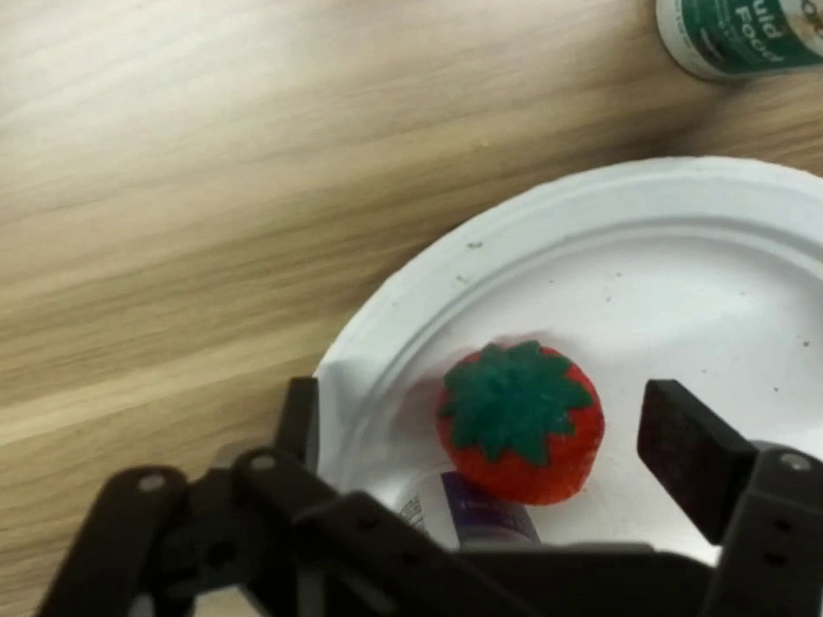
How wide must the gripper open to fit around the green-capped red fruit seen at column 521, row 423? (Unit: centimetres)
Just about 4.4 cm.
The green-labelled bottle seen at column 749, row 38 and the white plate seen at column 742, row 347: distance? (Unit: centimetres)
I get 9.7 cm.
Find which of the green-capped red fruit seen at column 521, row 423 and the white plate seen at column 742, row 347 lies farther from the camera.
The white plate, it's more distant.
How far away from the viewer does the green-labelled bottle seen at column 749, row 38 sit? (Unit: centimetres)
Roughly 13.7 cm from the viewpoint.
